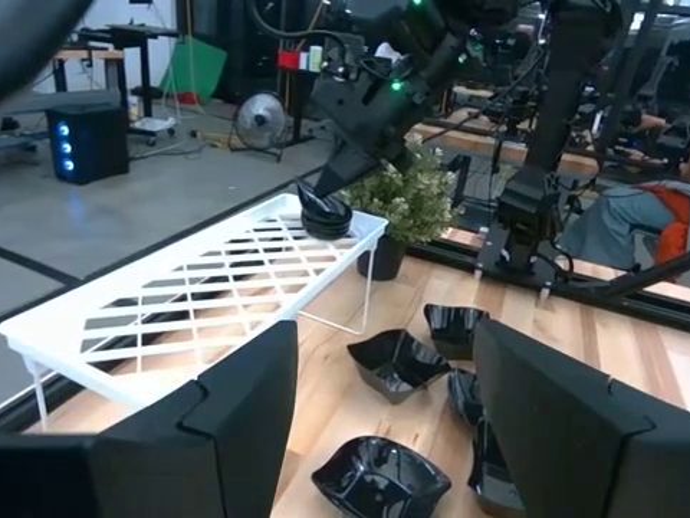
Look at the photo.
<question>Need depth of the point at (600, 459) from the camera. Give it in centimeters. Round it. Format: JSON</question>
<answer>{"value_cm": 6}</answer>
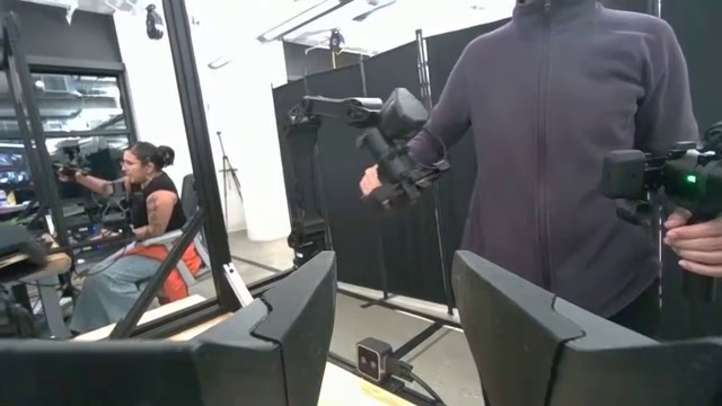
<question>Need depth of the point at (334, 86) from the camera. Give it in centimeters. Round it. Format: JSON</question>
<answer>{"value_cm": 249}</answer>
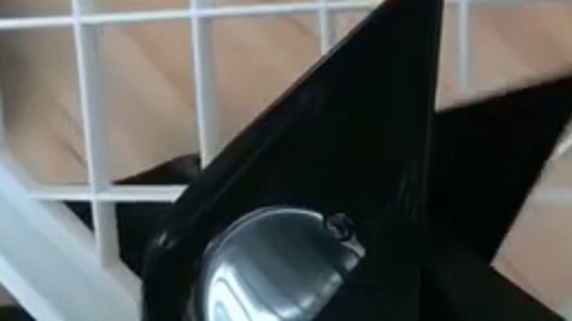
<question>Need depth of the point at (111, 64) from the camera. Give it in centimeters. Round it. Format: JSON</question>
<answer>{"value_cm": 31}</answer>
